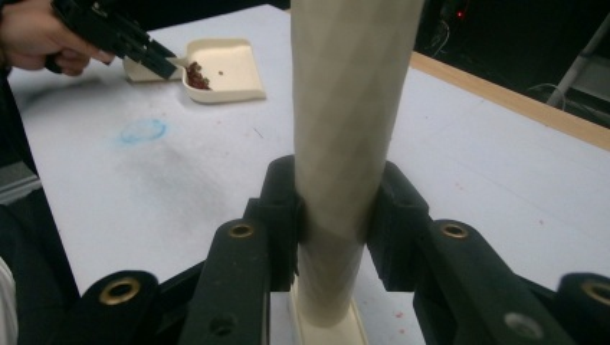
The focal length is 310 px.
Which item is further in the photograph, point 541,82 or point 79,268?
point 541,82

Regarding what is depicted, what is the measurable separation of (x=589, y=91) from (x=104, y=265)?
180.4cm

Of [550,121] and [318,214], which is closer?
[318,214]

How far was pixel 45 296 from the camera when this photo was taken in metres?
0.260

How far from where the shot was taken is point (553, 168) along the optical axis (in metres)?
0.330

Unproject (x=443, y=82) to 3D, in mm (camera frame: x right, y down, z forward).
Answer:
(207, -133, 462)

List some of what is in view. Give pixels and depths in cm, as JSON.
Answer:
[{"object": "dustpan", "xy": [223, 68], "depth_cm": 47.2}]

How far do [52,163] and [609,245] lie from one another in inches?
20.57

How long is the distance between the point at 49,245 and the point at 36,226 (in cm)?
3.5

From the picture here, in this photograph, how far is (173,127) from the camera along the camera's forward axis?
1.202 ft

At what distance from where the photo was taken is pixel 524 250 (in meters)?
0.256

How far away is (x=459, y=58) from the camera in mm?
1912

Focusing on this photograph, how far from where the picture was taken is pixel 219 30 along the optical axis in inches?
22.95

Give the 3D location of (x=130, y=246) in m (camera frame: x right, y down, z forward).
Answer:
(-0.140, 0.060, 0.251)

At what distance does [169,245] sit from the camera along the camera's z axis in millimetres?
253

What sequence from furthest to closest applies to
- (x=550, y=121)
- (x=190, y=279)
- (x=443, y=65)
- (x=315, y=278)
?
(x=443, y=65), (x=550, y=121), (x=315, y=278), (x=190, y=279)

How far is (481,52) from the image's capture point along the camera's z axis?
1764 mm

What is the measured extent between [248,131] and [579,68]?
1574mm
